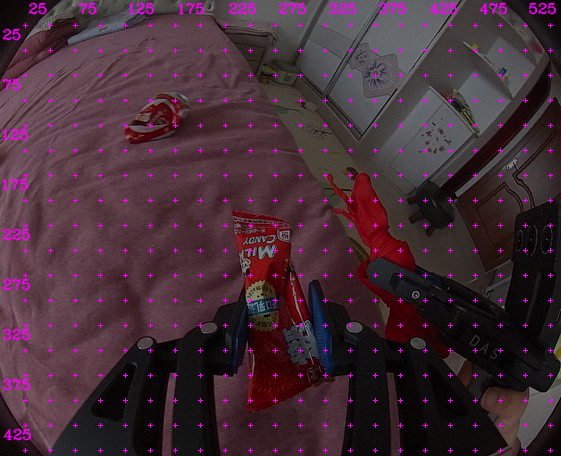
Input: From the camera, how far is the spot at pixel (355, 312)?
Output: Roughly 0.183m
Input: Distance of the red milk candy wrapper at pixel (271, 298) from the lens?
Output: Roughly 0.099m
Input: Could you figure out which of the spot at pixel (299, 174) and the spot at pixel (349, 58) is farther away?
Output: The spot at pixel (349, 58)
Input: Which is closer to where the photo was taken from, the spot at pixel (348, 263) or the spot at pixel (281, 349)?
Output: The spot at pixel (281, 349)
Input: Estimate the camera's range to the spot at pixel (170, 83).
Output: Roughly 0.275m
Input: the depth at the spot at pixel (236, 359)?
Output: Roughly 0.070m
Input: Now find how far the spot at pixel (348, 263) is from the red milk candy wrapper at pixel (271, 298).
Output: Roughly 0.133m
